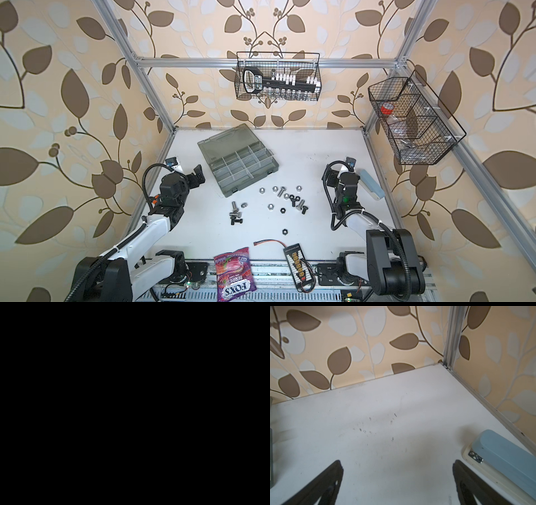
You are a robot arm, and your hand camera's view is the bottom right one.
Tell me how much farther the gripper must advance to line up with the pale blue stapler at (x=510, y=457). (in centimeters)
Estimated 4.4 cm.
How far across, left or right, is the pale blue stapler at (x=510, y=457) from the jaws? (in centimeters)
Estimate: 15.4 cm to the right.
